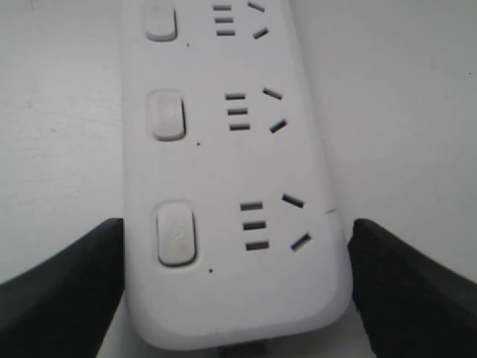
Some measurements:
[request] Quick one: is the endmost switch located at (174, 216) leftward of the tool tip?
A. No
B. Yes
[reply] B.
